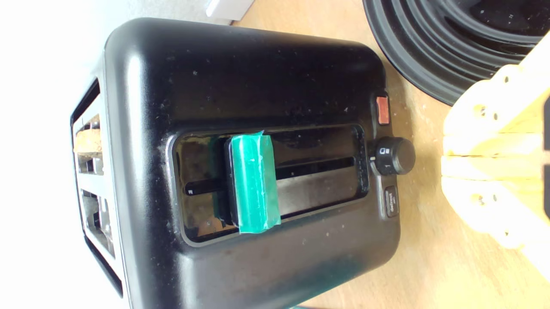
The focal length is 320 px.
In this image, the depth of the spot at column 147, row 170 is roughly 7.3 inches.
